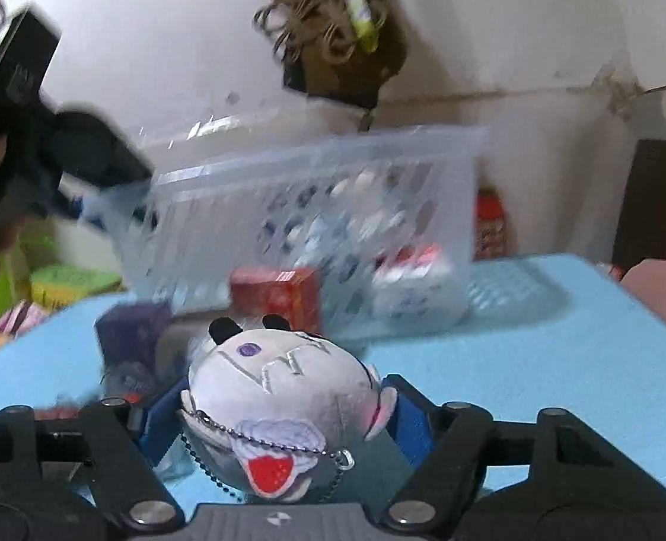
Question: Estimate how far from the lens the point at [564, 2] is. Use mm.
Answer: That's 973 mm.

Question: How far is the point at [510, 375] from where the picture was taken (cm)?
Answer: Estimated at 22.2 cm.

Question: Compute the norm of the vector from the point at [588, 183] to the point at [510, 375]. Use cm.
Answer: Somewhere around 113.7 cm.

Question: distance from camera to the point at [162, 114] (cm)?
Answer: I'd say 109.5 cm.

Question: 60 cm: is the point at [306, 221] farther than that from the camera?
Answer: No

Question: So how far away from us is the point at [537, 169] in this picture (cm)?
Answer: Close to 111.0 cm.

